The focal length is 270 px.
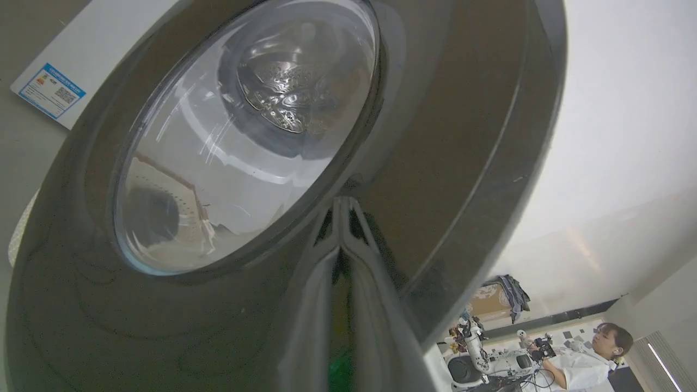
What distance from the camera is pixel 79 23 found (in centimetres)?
39.5

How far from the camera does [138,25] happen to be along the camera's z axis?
402mm

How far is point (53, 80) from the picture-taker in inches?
18.15

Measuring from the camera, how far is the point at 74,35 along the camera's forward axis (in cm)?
40.8

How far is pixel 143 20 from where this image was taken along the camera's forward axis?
39.8 centimetres

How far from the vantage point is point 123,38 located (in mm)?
416

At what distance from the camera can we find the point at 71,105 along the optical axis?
502 mm

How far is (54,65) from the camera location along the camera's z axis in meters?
0.441

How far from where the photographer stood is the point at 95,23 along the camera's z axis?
396 mm
